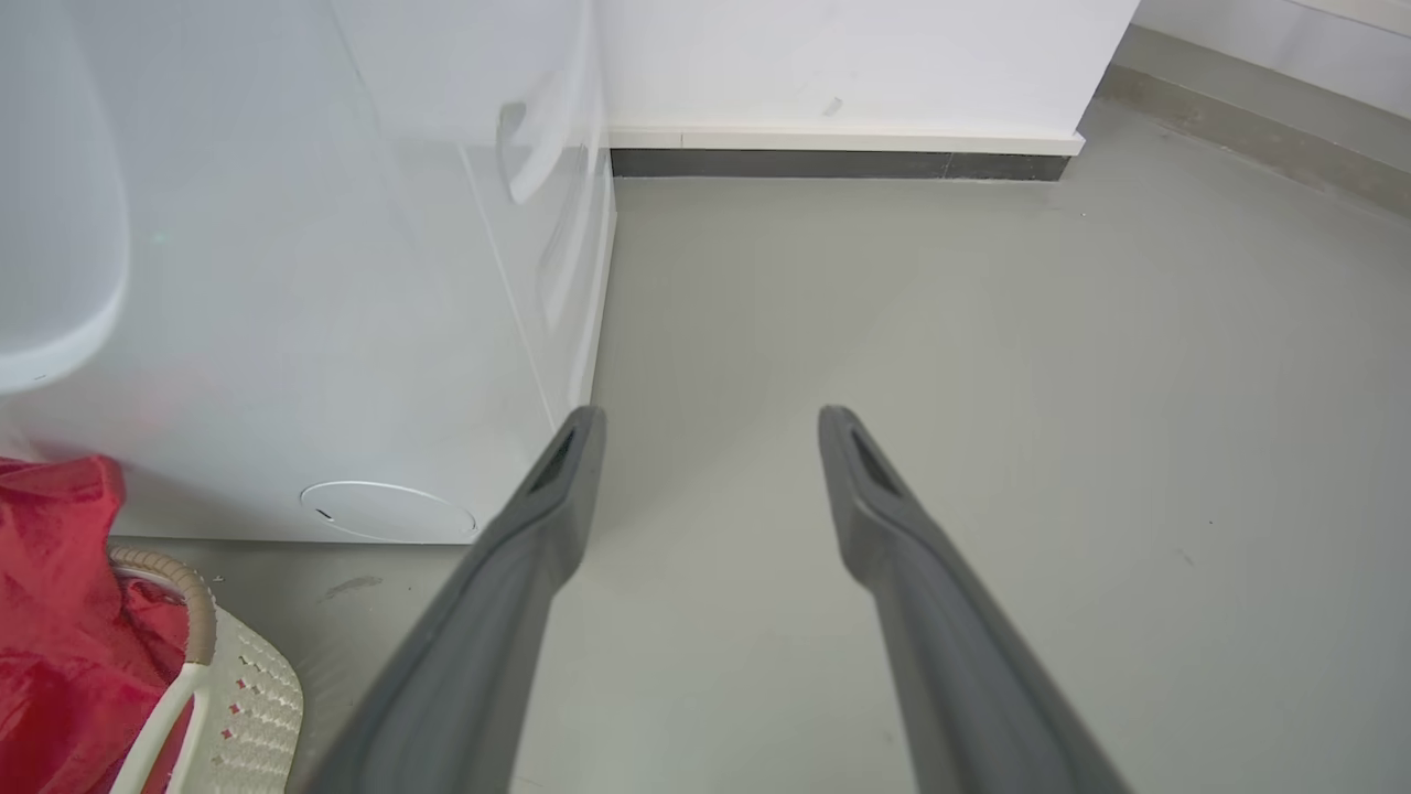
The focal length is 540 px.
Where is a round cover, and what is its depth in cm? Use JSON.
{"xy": [386, 510], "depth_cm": 38.8}
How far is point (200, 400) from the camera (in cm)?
27.7
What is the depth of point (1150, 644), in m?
0.426
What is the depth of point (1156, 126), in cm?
95.4
